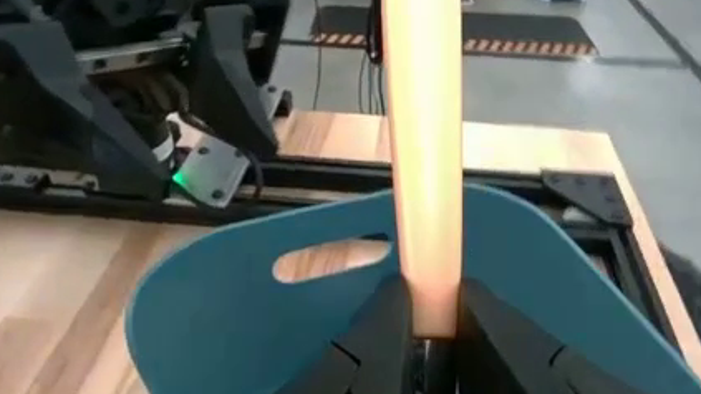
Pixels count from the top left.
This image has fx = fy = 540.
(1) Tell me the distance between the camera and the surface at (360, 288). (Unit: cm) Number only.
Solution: 28.5
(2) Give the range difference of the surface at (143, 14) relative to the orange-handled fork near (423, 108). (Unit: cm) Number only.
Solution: 16.9
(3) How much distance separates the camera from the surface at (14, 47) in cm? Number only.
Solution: 20.5
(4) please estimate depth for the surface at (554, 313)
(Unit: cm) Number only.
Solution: 25.0
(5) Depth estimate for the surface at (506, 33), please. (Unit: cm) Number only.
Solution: 266.4
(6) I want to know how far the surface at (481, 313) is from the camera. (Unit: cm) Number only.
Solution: 8.5
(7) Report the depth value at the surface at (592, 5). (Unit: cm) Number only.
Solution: 301.2
